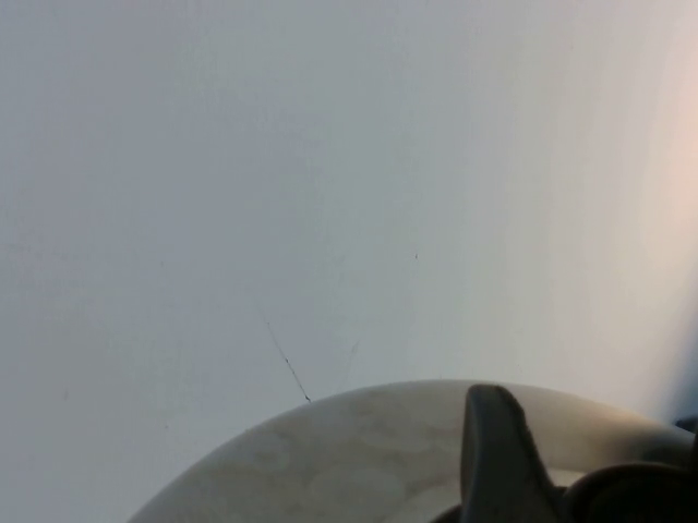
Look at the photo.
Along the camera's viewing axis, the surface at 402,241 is 21.3 inches out.
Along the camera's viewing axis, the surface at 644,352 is 32.6 inches out.
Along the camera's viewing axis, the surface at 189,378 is 18.5 inches out.
